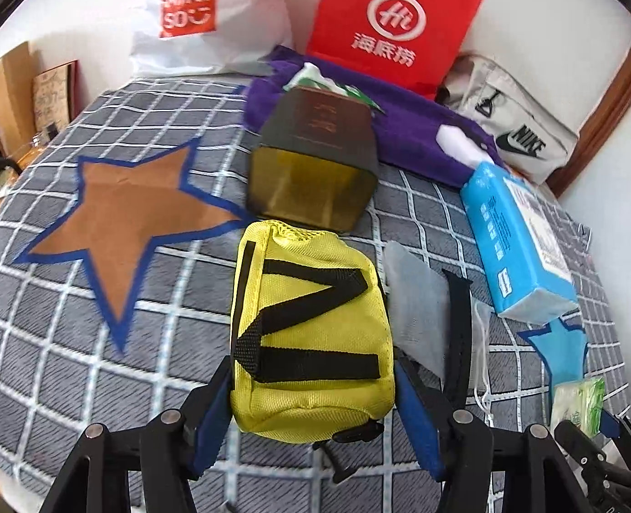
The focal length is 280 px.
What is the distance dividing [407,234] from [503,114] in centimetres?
38.6

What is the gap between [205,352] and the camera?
0.435 feet

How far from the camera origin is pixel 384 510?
0.102 metres

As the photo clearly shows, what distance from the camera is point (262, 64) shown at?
33.0 cm

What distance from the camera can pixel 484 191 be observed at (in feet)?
0.789

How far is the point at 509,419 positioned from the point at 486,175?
226 mm

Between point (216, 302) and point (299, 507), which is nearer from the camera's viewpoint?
point (299, 507)

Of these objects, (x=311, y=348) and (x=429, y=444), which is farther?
(x=311, y=348)

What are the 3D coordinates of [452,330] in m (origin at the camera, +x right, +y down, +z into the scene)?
(0.099, 0.051, 0.178)

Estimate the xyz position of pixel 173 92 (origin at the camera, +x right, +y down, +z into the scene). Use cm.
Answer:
(-17.9, -21.7, 28.2)

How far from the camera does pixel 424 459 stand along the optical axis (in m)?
0.062

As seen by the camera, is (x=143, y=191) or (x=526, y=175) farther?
(x=526, y=175)

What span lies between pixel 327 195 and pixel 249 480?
16.9 cm

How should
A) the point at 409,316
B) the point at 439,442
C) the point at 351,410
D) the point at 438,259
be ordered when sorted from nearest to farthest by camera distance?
the point at 439,442 → the point at 351,410 → the point at 409,316 → the point at 438,259

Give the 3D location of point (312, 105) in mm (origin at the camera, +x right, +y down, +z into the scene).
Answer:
(-3, -116, 193)

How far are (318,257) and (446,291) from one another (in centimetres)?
12.8

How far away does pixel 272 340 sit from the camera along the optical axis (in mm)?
98

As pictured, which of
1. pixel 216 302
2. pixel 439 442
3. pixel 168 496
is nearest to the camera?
pixel 168 496

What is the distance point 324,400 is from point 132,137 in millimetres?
287

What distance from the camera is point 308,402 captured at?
86 mm

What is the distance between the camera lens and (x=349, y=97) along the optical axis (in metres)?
0.224

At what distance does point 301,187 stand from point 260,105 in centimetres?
12.7

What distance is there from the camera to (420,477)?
4.60 inches
